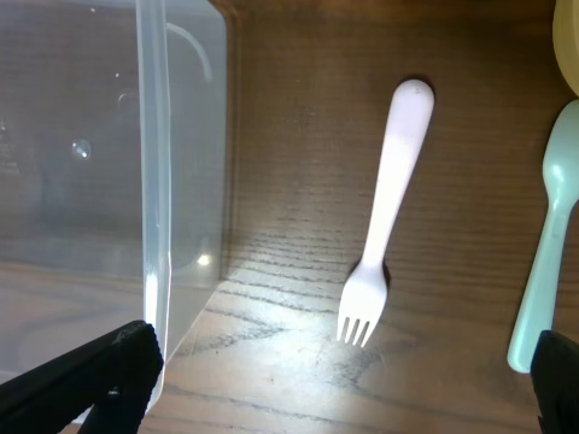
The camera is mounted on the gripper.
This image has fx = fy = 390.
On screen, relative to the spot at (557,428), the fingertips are higher.
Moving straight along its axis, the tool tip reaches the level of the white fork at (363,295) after 115 millimeters.
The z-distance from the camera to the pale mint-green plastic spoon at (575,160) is 202 millimeters.
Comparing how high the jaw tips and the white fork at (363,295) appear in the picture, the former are lower.
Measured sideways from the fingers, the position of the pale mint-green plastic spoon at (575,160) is 122 millimeters right.
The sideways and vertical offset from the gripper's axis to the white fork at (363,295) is 13 millimeters right and 65 millimeters down.
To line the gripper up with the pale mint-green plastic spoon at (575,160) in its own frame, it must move 13 millimeters up.
